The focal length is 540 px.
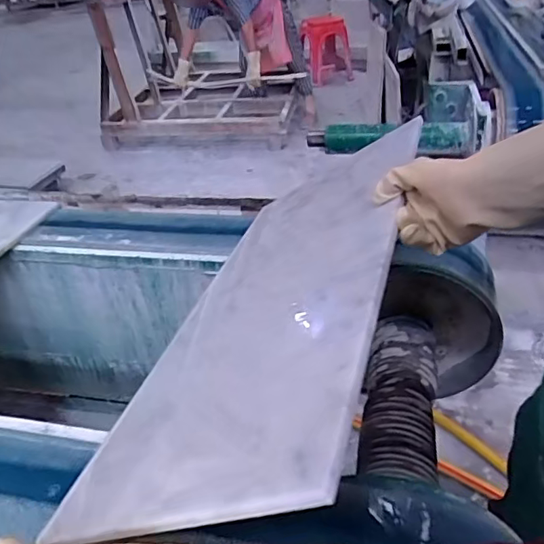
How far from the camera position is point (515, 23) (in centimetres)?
215.7

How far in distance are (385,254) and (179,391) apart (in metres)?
0.228

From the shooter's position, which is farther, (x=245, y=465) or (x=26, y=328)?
(x=26, y=328)

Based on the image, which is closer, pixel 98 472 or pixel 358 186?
pixel 98 472

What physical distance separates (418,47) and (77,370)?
213.9 centimetres

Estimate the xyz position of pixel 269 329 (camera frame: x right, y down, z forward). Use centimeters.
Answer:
(-0.2, 5.2, 48.4)

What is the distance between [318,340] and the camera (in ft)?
1.345

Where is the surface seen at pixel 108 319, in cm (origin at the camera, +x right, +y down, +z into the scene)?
(-28.0, 8.1, 92.7)

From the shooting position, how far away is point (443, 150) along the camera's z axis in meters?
1.418

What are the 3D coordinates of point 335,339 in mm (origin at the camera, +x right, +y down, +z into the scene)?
(47, 50, 395)

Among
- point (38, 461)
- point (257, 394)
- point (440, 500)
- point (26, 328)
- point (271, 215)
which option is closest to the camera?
point (257, 394)

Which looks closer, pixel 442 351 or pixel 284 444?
pixel 284 444

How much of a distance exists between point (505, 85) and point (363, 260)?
3.596ft

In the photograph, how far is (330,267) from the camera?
51.4cm

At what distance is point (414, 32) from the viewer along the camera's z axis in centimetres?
263.2

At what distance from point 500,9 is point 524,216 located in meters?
2.134

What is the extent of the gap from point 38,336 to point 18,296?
0.298 feet

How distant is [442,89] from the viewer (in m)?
1.558

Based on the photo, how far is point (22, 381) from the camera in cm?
110.8

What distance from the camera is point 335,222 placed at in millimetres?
600

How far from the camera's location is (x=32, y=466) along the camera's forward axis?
0.519 meters

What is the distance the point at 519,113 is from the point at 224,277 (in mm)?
1004

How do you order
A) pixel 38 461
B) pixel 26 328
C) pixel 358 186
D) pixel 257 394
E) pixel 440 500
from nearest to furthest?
pixel 257 394 < pixel 440 500 < pixel 38 461 < pixel 358 186 < pixel 26 328
